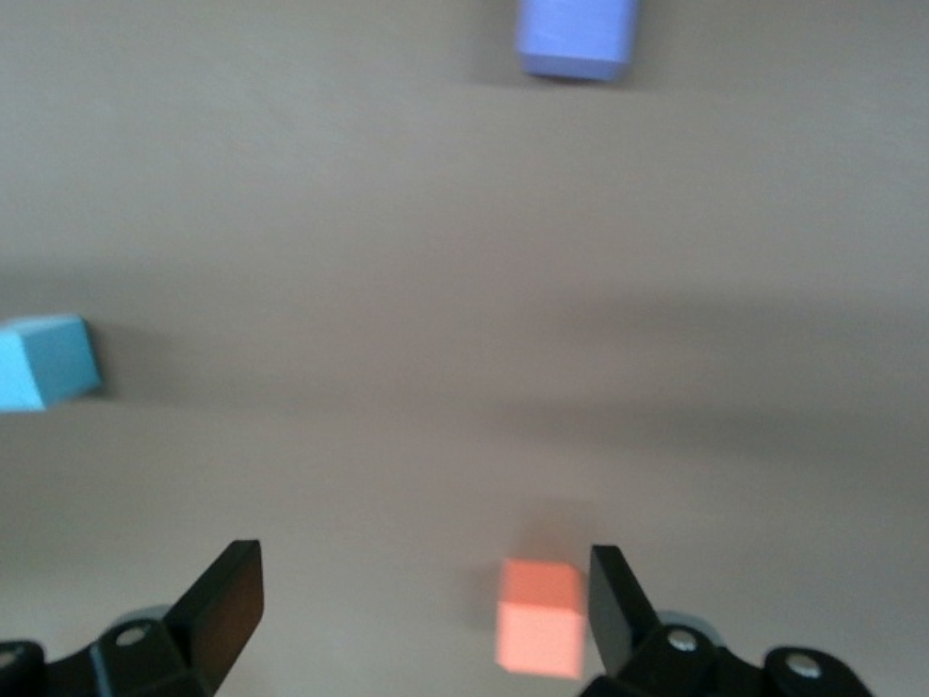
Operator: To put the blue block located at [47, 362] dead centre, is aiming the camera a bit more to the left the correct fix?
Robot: Yes
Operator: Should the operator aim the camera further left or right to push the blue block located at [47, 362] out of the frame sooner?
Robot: Right
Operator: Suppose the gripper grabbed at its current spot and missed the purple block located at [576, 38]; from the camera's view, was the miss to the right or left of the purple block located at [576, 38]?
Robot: Left
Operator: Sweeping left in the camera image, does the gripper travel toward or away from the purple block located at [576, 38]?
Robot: Away from
